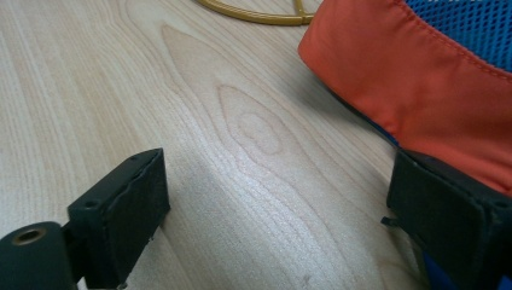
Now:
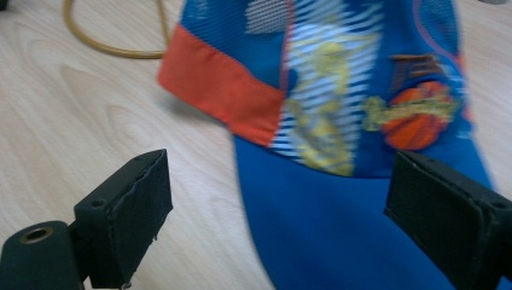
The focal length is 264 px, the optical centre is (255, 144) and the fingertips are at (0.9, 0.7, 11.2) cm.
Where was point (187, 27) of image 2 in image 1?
out of view
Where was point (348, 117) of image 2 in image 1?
out of view
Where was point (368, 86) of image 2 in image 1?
out of view
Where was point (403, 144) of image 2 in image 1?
out of view
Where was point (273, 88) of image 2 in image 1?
out of view
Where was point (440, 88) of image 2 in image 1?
out of view
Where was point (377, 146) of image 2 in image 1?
out of view
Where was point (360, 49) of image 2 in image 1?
out of view
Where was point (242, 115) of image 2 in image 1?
[432, 127]
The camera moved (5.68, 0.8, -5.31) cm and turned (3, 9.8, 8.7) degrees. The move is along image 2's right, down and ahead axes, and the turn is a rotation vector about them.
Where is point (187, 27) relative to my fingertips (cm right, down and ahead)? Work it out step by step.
In image 1: out of view, so can't triangulate
Depth by eye ≈ 15.1 cm
Right of the camera = (x - centre x) * depth / focal length = (187 - 255) * 15.1 / 264 = -3.9 cm
Down from the camera = (y - centre y) * depth / focal length = (27 - 144) * 15.1 / 264 = -6.7 cm
From the fingertips = (right, down, depth) - fingertips = (-3.9, -6.7, 15.1) - (0.9, 0.7, 11.2) = (-4.8, -7.4, 3.9) cm
Is that point where the fingertips would close? no
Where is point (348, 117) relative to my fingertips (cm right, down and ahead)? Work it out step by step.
In image 1: out of view, so can't triangulate
Depth by eye ≈ 12.0 cm
Right of the camera = (x - centre x) * depth / focal length = (348 - 255) * 12.0 / 264 = 4.2 cm
Down from the camera = (y - centre y) * depth / focal length = (117 - 144) * 12.0 / 264 = -1.2 cm
From the fingertips = (right, down, depth) - fingertips = (4.2, -1.2, 12.0) - (0.9, 0.7, 11.2) = (3.3, -1.9, 0.8) cm
Is that point where the fingertips would close? maybe
